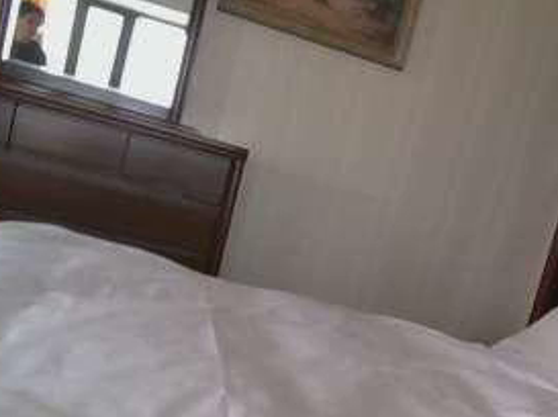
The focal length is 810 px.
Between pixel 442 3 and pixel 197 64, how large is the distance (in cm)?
107.8

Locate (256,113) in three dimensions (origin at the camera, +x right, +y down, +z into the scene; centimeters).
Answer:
(-7.7, -38.2, 350.1)

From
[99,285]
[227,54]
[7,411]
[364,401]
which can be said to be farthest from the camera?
[227,54]

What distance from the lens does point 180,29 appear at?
337.9cm

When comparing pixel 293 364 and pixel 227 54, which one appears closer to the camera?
pixel 293 364

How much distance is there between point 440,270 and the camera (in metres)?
3.701

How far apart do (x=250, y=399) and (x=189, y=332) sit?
0.231 metres

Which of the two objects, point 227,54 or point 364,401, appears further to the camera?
point 227,54

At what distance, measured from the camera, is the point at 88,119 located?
293.8 centimetres

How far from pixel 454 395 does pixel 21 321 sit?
522 mm

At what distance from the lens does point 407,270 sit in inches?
144.61

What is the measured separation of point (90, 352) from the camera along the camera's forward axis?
83.6 centimetres

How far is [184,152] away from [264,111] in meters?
0.612

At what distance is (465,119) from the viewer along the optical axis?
365.6cm

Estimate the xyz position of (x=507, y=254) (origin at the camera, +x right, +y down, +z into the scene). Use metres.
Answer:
(1.084, 0.209, 3.749)

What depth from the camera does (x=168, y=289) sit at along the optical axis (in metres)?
1.253

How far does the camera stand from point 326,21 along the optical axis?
350.3cm

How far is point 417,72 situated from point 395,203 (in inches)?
22.60

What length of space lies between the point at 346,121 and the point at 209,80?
22.99 inches

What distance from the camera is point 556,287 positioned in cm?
365.3

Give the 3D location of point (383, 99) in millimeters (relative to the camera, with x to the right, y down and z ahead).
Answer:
(459, -470, 3587)

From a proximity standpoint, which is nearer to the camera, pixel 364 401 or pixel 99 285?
pixel 364 401

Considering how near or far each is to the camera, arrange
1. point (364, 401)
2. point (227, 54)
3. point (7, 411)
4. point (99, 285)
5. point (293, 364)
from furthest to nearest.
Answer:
point (227, 54), point (99, 285), point (293, 364), point (364, 401), point (7, 411)
